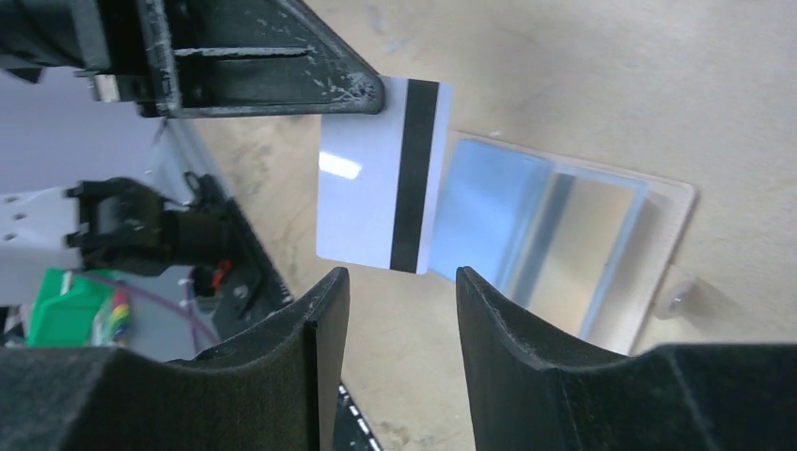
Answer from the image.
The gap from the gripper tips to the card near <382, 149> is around 56 millimetres.
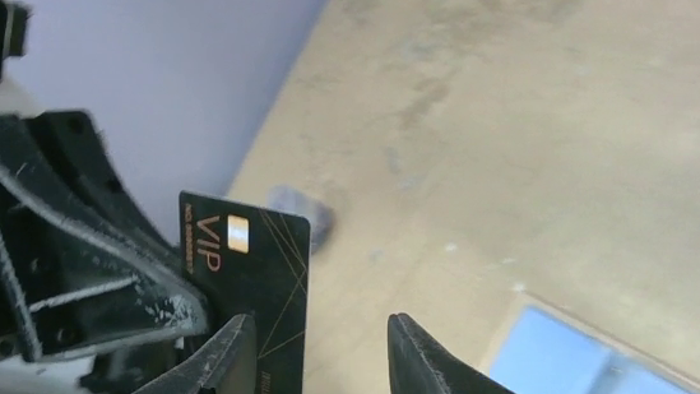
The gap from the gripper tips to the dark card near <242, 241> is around 49 millimetres.
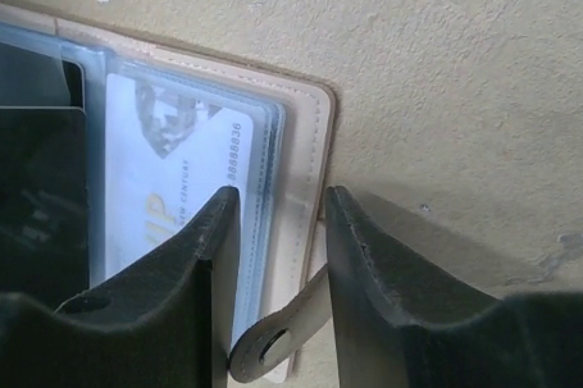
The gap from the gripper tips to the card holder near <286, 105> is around 26 millimetres.
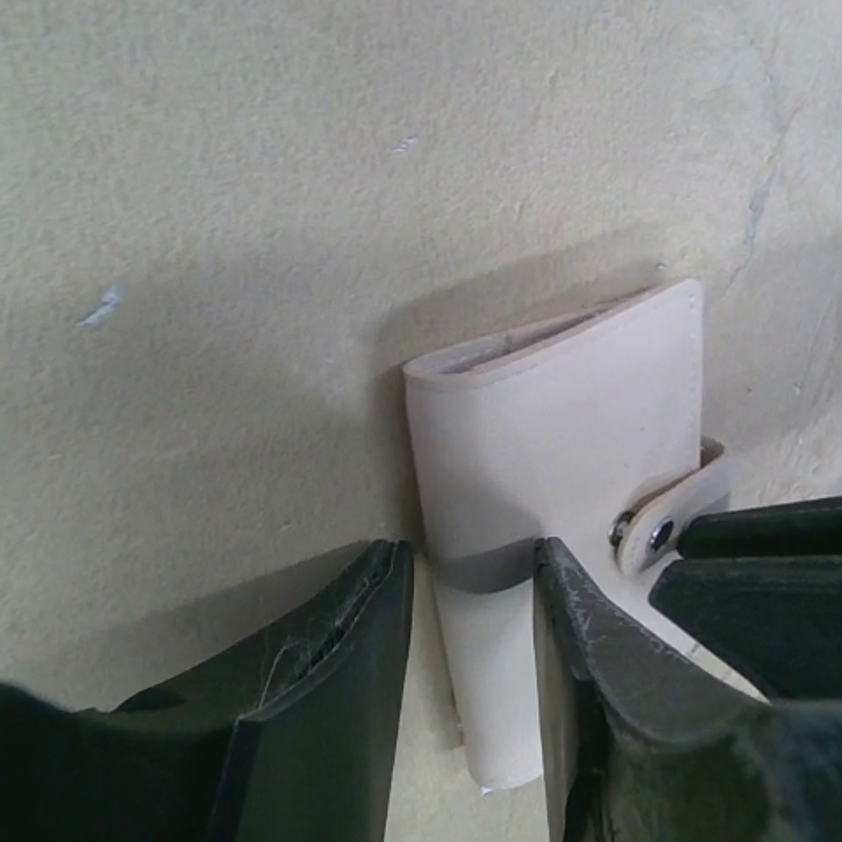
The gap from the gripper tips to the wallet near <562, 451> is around 27 millimetres.
